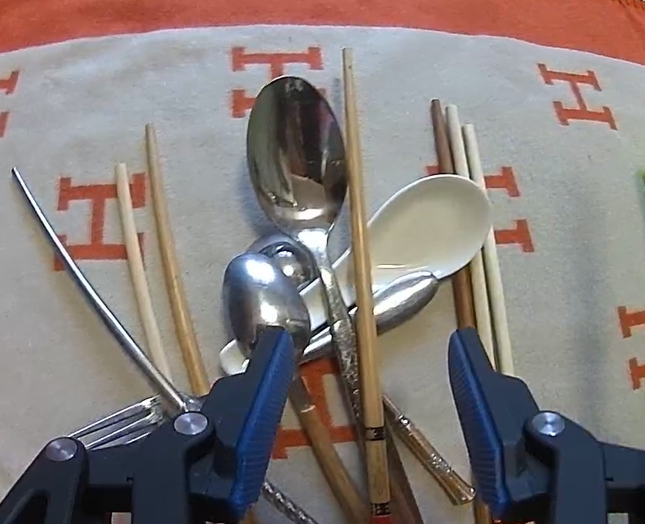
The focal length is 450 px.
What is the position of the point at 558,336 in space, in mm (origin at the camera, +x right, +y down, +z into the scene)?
(106, 37, 185)

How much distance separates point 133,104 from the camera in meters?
0.196

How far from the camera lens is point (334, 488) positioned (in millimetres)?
161

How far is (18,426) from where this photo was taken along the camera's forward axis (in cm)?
15.5

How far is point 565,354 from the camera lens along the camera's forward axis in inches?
7.23

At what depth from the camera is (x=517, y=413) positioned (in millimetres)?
83

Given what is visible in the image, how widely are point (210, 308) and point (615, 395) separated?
0.626 feet

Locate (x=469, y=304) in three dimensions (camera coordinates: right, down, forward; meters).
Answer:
(0.061, 0.018, 0.182)

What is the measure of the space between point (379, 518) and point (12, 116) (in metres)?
0.253

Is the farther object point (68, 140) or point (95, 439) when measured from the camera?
point (68, 140)

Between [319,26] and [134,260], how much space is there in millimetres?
150

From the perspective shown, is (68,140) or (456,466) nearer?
(456,466)

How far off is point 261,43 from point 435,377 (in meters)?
0.180

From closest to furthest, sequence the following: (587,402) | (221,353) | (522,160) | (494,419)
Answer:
(494,419) < (221,353) < (587,402) < (522,160)

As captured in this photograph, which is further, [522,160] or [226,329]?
[522,160]

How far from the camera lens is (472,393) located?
93 mm

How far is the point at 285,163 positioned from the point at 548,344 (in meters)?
0.139

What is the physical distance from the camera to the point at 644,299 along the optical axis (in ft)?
0.635

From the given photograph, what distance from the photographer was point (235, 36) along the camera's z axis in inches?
8.29

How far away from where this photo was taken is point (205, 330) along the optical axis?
0.175 meters

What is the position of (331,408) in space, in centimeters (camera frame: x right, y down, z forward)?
(0.3, 5.8, 17.2)

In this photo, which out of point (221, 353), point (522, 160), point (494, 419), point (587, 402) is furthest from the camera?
point (522, 160)

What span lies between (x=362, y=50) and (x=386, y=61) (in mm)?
14
